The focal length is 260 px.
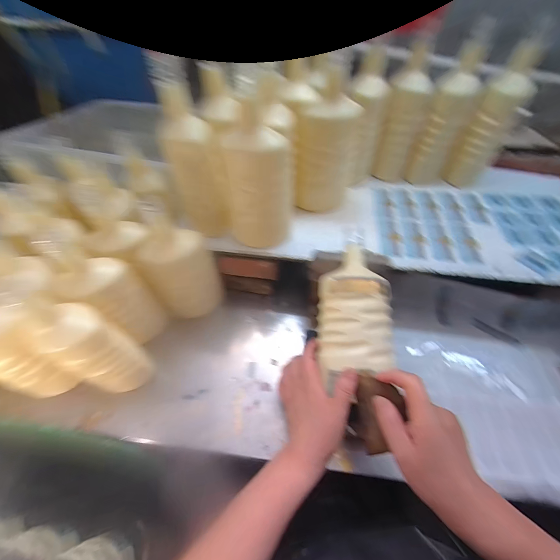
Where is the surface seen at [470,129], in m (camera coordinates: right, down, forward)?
(0.358, -0.283, 0.495)

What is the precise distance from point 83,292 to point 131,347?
10.4 centimetres

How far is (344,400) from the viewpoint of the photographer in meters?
0.317

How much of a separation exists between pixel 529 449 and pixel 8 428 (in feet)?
2.648

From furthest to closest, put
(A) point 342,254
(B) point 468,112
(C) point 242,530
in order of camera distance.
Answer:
1. (B) point 468,112
2. (A) point 342,254
3. (C) point 242,530

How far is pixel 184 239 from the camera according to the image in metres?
0.407

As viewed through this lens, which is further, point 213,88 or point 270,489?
point 213,88

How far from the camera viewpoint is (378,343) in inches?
13.41

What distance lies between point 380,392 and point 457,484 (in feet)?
0.321

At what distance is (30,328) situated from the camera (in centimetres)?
31.3

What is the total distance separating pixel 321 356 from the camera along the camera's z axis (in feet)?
1.204

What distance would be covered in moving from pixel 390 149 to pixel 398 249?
0.743ft

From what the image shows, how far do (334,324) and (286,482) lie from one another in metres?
0.194

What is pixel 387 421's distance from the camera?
0.925 ft

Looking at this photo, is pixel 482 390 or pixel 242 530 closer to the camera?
pixel 242 530

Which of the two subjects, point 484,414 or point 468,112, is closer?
point 484,414

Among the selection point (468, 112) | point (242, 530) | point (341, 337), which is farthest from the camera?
point (468, 112)

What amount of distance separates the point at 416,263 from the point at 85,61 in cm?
99.9

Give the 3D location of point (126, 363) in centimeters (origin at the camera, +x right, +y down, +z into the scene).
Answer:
(-23.6, 12.7, 40.5)

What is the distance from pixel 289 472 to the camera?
0.984ft

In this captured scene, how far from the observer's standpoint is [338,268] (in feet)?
1.345

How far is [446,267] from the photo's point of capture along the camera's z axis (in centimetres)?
43.1

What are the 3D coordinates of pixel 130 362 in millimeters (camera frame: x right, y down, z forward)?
(-232, 128, 409)
